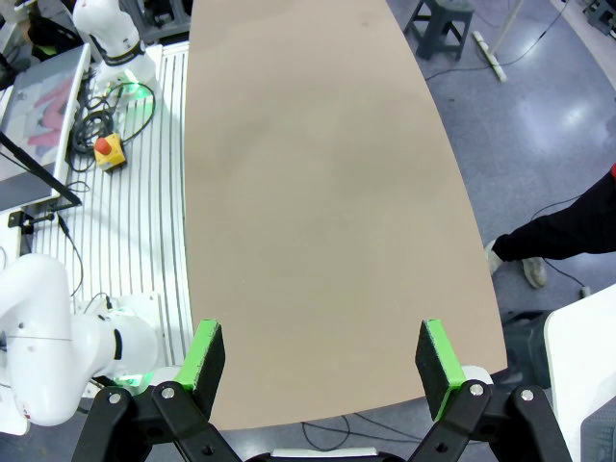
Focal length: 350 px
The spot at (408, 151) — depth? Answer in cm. 73.3
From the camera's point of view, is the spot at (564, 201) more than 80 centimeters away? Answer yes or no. yes
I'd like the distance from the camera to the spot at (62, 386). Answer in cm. 36.2
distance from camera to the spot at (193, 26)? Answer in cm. 83.5
